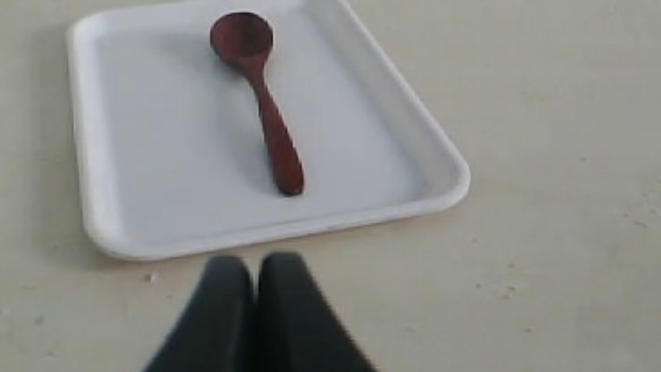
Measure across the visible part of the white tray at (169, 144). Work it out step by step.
Real size ≈ 19.7 cm
Opposite edges: (77, 143), (412, 93)
Size in the image = √((412 − 77)² + (143 − 93)²) = 339 px
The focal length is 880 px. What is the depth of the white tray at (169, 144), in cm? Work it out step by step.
Distance from the camera = focal length × real size ÷ size in the image = 880 × 19.7 ÷ 339 = 51.1 cm
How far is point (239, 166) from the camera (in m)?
0.478
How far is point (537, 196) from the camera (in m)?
0.453
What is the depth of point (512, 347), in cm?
36.7
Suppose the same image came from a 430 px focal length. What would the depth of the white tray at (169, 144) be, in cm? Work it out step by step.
Distance from the camera = focal length × real size ÷ size in the image = 430 × 19.7 ÷ 339 = 25.0 cm
